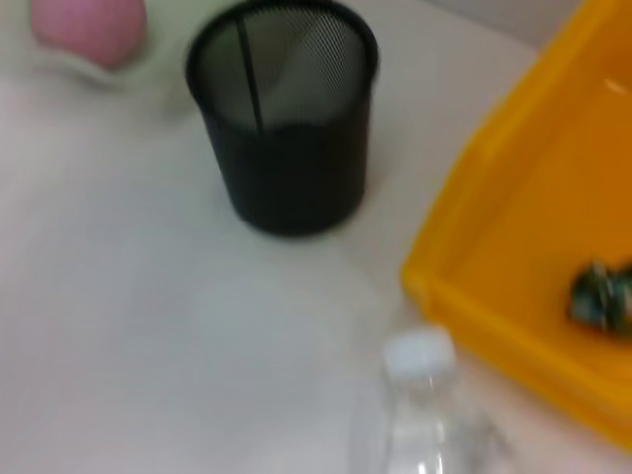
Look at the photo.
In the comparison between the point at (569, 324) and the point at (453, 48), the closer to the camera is the point at (569, 324).
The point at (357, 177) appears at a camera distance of 12 inches.
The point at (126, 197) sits 14 inches from the camera.
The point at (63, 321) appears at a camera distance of 12 inches.
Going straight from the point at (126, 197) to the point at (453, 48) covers 9 inches.
